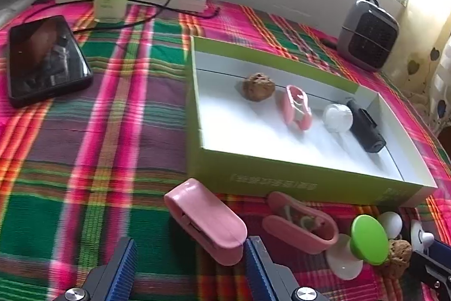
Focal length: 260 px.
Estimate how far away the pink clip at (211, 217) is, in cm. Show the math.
Actual size ≈ 2.2 cm
Opposite edges: (192, 237), (224, 204)
Size in the image = √((224 − 192)² + (237 − 204)²) = 46 px
Distance = focal length × actual size ÷ size in the image = 260 × 2.2 ÷ 46 = 12.4 cm
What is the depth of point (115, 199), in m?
0.146
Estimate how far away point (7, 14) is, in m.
0.298
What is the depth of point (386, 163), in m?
0.224
